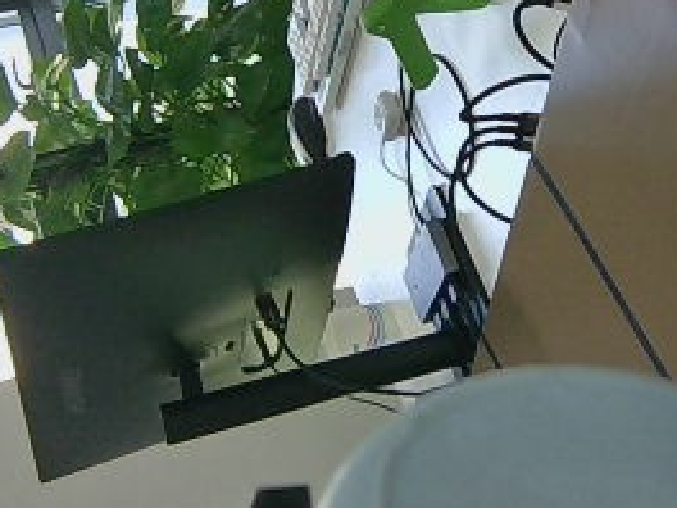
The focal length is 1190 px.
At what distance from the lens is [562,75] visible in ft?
2.57

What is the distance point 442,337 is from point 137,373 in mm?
308

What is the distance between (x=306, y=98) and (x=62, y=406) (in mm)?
581

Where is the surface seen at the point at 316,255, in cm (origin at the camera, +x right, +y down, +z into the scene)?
(-2.0, 0.1, 117.1)

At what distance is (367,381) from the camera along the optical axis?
1250 mm

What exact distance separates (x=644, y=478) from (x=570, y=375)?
0.064ft

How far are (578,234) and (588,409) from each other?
70.1 cm

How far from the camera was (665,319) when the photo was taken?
743mm

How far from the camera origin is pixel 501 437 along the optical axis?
138 mm

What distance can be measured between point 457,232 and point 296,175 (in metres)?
0.23

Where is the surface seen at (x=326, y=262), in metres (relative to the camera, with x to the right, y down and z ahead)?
(-0.011, 0.008, 1.190)

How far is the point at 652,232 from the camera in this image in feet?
2.39

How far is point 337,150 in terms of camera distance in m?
1.59

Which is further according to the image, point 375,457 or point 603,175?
point 603,175

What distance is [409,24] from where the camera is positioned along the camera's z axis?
1.02 metres

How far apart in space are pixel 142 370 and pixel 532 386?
110.0 cm

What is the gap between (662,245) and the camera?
72.1 cm

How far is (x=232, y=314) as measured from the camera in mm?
1197

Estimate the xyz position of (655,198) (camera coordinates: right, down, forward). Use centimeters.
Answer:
(19.3, -3.2, 71.2)
